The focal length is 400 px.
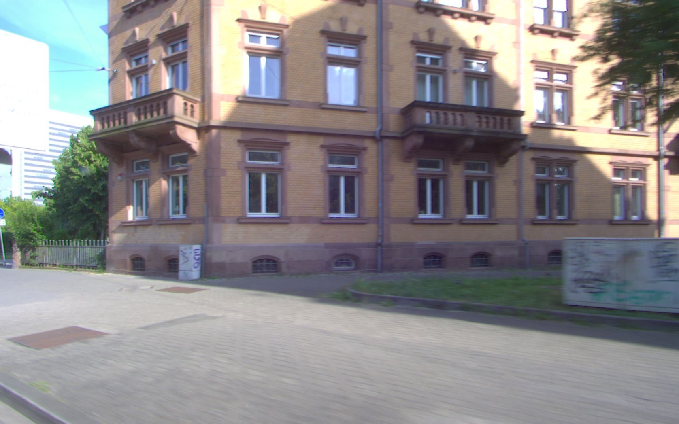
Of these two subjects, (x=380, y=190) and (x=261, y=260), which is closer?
(x=261, y=260)

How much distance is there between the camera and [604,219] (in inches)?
665

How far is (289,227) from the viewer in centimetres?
1295

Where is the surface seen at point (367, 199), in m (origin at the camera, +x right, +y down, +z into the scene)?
(0.98, -0.41, 13.81)

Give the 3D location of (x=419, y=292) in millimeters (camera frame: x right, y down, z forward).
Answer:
(1540, 1506, 7685)

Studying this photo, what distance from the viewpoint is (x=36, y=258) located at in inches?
705

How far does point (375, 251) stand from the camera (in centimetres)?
1369

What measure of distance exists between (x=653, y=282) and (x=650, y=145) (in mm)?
15589

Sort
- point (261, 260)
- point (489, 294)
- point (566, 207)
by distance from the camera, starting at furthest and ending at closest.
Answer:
point (566, 207)
point (261, 260)
point (489, 294)

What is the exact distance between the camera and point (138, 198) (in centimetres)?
1471

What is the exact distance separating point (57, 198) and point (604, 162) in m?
49.9

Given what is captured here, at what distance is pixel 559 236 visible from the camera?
1615 centimetres

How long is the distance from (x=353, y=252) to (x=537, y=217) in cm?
777

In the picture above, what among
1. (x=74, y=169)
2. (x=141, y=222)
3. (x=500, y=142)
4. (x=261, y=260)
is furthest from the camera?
(x=74, y=169)

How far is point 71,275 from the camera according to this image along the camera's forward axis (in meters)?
14.0

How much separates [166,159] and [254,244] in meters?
4.32

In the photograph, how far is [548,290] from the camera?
324 inches

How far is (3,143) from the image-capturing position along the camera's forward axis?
8.41 metres

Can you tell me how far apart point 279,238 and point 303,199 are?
150 cm

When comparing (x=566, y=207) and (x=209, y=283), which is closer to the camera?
(x=209, y=283)

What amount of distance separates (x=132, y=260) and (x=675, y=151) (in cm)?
2308

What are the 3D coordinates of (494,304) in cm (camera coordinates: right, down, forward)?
(257, 148, 659)
